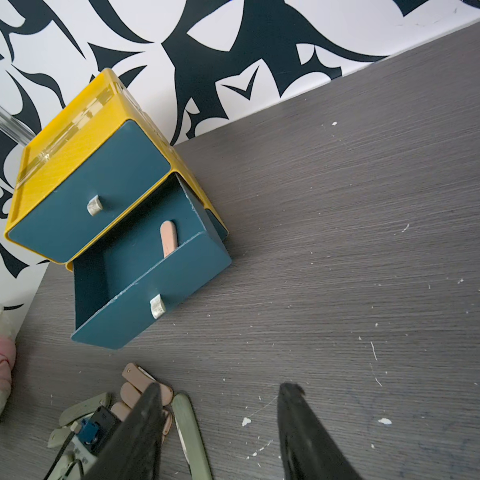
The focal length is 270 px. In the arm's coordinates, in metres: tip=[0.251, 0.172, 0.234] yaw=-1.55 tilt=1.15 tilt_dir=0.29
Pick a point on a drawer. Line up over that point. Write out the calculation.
Drawer: at (147, 299)
Spot straight below the gripper: (350, 427)
Gap right in the picture ≈ -0.162 m
Gap up in the picture ≈ 0.107 m
Picture right, in the arm's axes = (cos(yaw), sin(yaw)) = (cos(-1.55), sin(-1.55)) = (0.021, -1.000)
Picture up, in the arm's axes = (-sin(yaw), cos(yaw)) = (1.000, 0.021)
Move = gap right × picture right + gap up × picture up = -0.162 × (0.021, -1.000) + 0.107 × (1.000, 0.021) = (0.104, 0.164) m
New position = tip + move = (0.251, 0.172) + (0.104, 0.164) = (0.355, 0.336) m
Distance to move = √(0.104² + 0.164²) = 0.194 m
Lined up before moving (within 0.02 m)? 0.194 ≥ 0.02, so no
